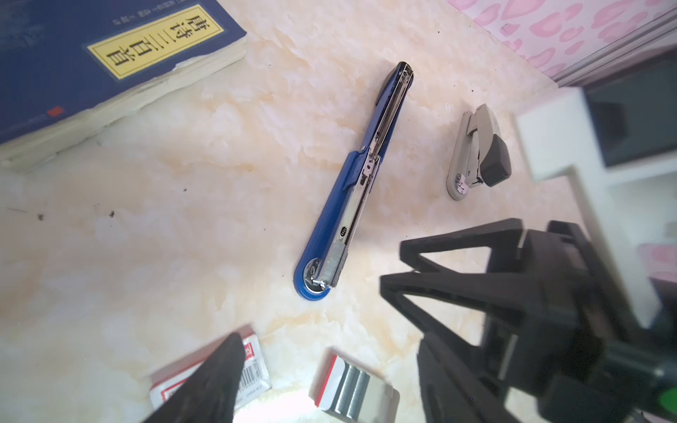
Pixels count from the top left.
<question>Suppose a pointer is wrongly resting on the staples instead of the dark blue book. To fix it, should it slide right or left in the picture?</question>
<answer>left</answer>
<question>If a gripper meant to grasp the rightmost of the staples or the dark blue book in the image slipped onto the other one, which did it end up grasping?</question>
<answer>the dark blue book</answer>
